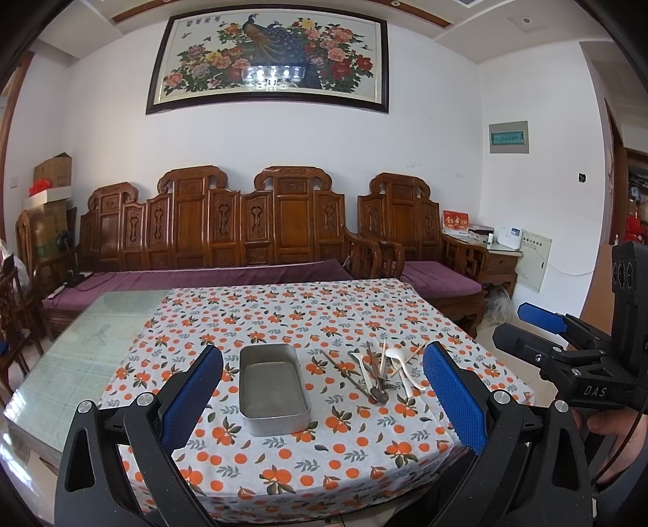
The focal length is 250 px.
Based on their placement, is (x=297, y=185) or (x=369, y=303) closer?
(x=369, y=303)

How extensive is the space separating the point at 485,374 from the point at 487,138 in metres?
2.272

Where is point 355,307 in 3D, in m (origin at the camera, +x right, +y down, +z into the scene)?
(0.108, 0.109, 0.844)

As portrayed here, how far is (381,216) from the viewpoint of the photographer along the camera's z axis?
174.9 cm

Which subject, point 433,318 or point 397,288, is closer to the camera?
point 433,318

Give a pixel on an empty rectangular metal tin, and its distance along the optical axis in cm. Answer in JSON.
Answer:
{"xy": [272, 422], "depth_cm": 35.0}

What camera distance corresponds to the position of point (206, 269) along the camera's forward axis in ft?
4.795

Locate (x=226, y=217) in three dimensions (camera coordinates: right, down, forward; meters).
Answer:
(-0.640, -0.382, 1.525)

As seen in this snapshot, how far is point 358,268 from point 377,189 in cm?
69.7

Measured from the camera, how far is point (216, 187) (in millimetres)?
1491

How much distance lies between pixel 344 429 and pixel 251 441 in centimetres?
16.6

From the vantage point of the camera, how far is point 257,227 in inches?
62.02

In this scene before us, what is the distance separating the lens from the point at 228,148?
4.767 feet

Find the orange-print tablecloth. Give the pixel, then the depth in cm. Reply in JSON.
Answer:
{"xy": [284, 316], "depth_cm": 76.6}

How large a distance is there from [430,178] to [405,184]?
0.958 feet

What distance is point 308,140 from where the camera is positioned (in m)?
1.550

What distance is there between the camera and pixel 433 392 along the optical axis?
0.466 m

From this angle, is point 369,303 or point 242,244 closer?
point 369,303

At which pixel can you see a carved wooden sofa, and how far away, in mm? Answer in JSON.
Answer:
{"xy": [243, 235], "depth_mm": 1560}

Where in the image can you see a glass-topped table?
(81, 349)

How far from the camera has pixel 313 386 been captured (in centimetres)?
49.3
